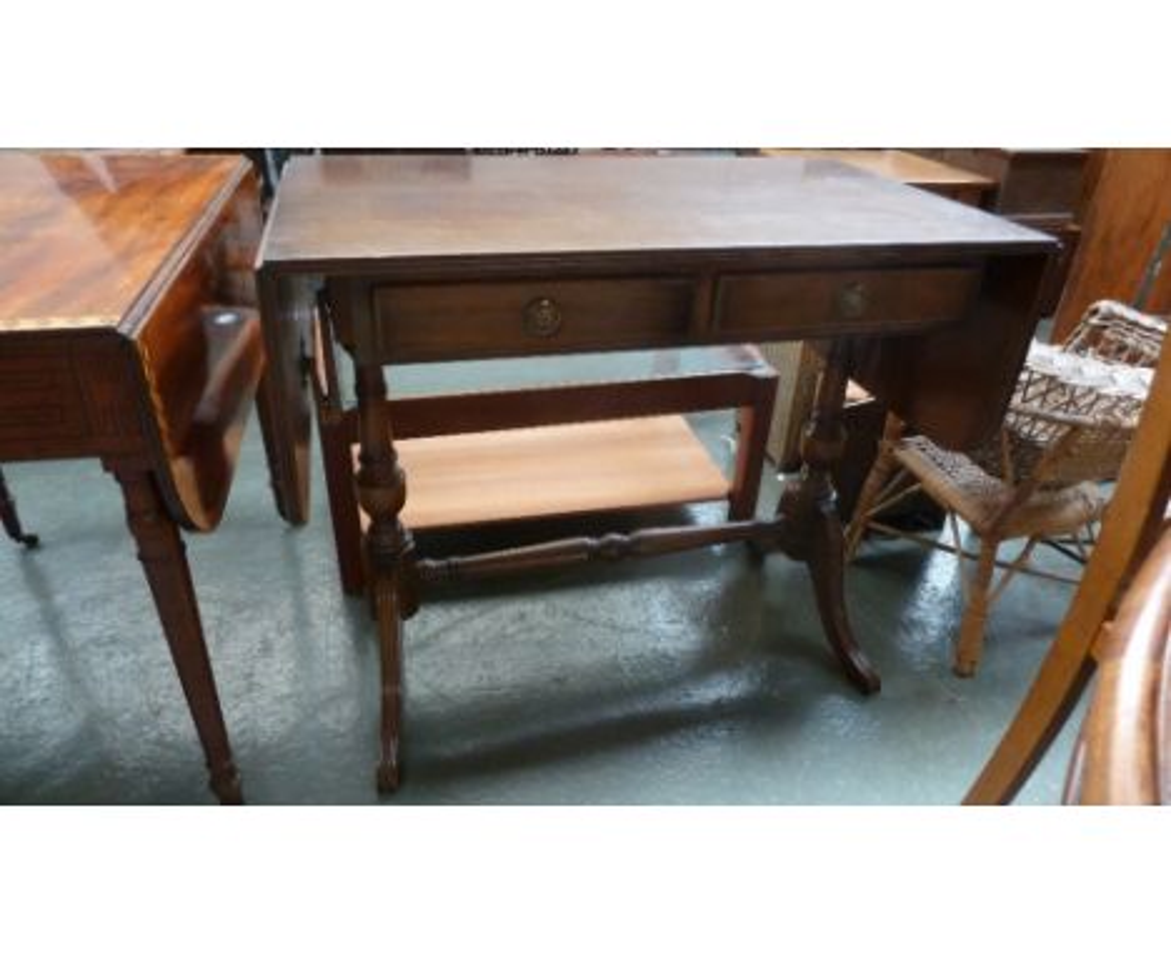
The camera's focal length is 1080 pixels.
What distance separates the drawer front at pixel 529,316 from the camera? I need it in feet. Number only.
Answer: 4.1
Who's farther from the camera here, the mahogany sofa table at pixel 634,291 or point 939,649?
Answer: point 939,649
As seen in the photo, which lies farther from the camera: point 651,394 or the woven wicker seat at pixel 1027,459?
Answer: point 651,394
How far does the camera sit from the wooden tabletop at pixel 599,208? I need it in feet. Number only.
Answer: 4.4
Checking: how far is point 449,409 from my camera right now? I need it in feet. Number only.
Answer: 6.2
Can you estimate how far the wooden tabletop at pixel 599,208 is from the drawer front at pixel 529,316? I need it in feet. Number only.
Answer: 0.7
